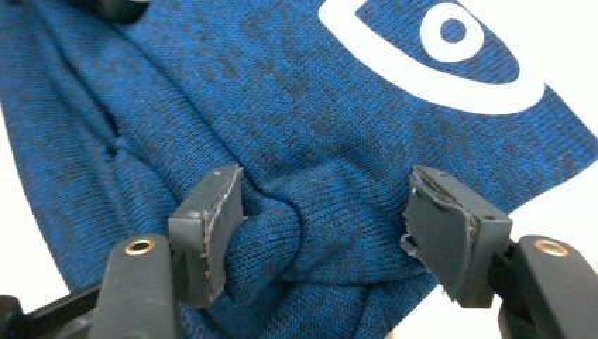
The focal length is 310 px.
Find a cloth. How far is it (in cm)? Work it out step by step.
Location: (296, 127)
Opposite edges: (19, 169), (581, 169)
Size in pixels = 581 − 19 = 562 px
True size ≈ 22.2 cm
Distance = focal length × true size / size in pixels = 310 × 22.2 / 562 = 12.2 cm
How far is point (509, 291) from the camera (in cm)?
6.2
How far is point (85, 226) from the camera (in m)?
0.12
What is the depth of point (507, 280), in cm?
6.3
